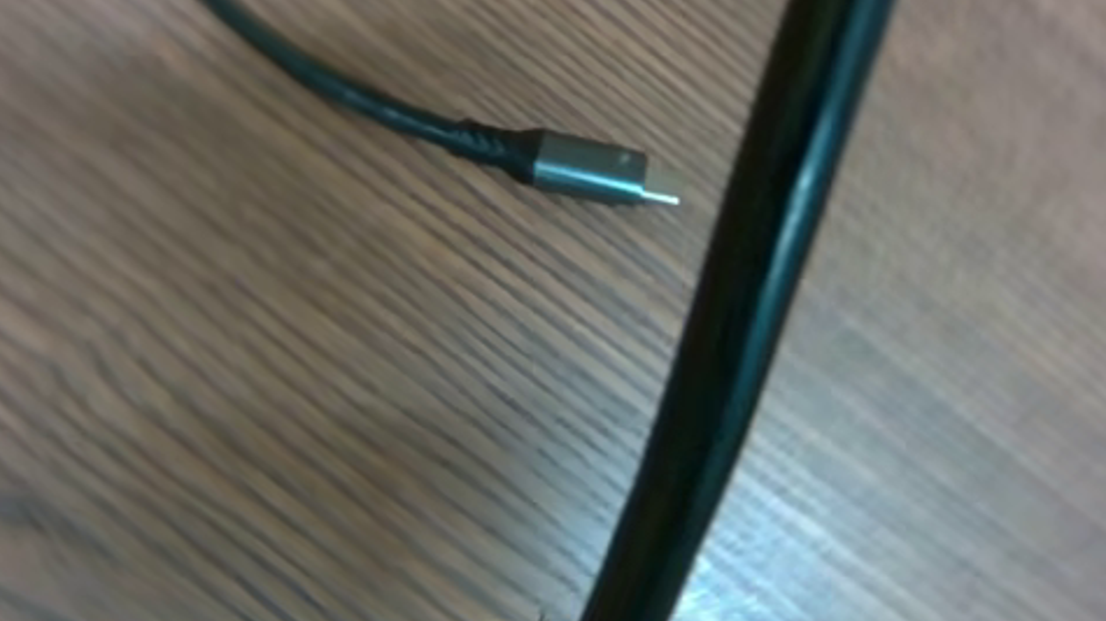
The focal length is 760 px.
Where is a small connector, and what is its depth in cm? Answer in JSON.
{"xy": [587, 168], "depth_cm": 14.7}
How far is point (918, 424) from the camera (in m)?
0.157
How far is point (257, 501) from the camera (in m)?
0.141
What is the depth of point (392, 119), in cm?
14.6
